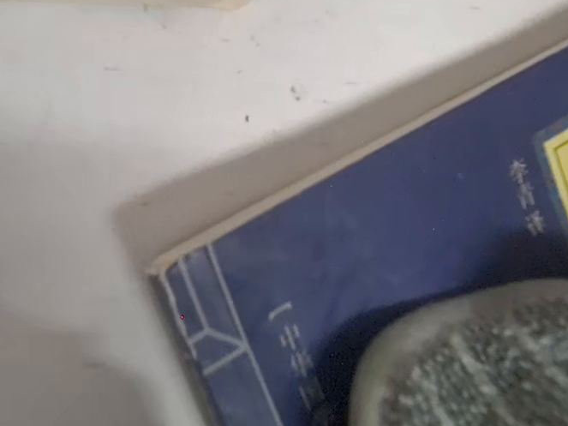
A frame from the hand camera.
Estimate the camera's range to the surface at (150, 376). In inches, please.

Around 4.3 in.

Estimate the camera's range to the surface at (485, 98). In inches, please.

Around 5.1 in.

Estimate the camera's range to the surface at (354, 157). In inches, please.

Around 4.8 in.

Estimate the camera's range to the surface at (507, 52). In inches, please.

Around 5.6 in.

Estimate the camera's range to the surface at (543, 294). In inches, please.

Around 4.8 in.

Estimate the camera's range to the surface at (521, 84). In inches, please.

Around 5.3 in.

